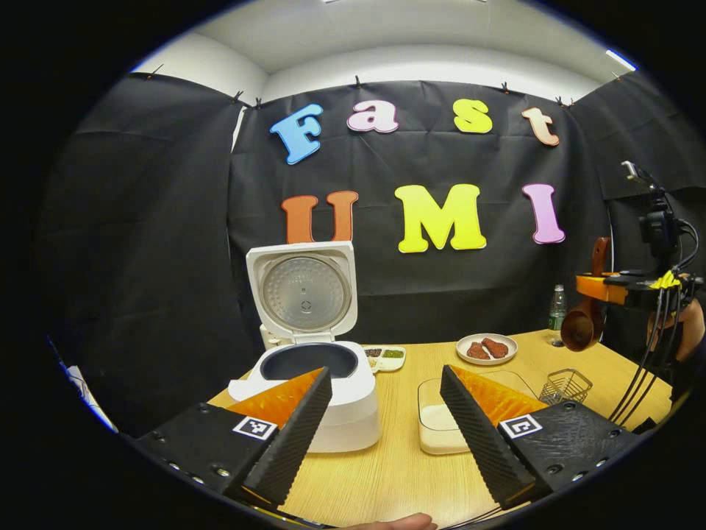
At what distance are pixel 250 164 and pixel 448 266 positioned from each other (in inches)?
39.09

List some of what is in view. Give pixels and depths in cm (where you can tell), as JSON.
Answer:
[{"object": "clear rice box", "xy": [435, 423]}, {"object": "plastic bottle", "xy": [558, 308], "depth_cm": 48.4}, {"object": "wire chopstick holder", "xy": [565, 384]}, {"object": "small condiment dish", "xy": [385, 358], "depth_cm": 65.2}, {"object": "white rice cooker", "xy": [335, 394]}]

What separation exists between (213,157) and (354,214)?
71.9 cm

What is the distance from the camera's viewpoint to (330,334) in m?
0.51

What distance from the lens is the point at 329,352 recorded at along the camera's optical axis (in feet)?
1.56

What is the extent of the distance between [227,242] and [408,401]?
931 millimetres

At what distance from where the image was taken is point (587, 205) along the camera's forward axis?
1.884 feet

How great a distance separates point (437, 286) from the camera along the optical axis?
0.82 meters

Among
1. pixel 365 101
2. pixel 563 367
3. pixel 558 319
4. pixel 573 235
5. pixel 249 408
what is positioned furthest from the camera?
pixel 365 101

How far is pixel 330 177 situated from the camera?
0.88 m

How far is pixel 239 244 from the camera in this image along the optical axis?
92.8 cm

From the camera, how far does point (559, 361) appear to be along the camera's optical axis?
397 mm

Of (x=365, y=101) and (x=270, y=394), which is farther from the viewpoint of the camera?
(x=365, y=101)

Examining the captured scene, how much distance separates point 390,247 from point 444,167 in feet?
1.39

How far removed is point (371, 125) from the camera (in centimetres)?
83.8

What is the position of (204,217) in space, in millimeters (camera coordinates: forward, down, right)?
(802, -216, -620)

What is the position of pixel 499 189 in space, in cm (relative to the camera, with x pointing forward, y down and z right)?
(71.5, -33.2, 53.8)

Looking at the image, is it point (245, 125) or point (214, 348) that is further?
point (245, 125)
